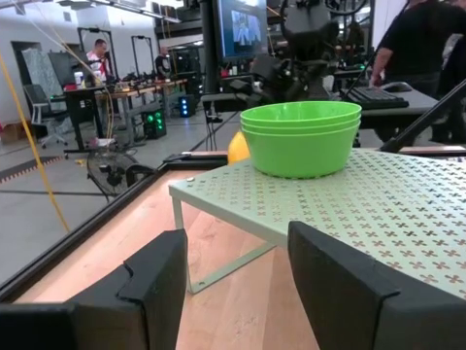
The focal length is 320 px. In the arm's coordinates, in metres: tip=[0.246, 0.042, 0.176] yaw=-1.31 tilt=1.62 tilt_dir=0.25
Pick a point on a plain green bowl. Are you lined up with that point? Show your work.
Plain green bowl: at (287, 156)
Where the gripper would land if it went straight down: (242, 344)
Error right in the picture: about 0.063 m
Error up in the picture: about 0.182 m
Picture right, in the arm's axes = (cos(yaw), sin(yaw)) = (cos(-1.31), sin(-1.31)) = (0.258, -0.966)
Picture up, in the arm's axes = (-sin(yaw), cos(yaw)) = (0.966, 0.258)
Move = error right * picture right + error up * picture up = 0.063 * (0.258, -0.966) + 0.182 * (0.966, 0.258) = (0.192, -0.014) m
New position = tip + move = (0.246, 0.042) + (0.192, -0.014) = (0.438, 0.028) m
Length of the move = sqrt(0.192^2 + (-0.014)^2) = 0.193 m
Lined up (within 0.02 m)? 0.193 >= 0.02, so no
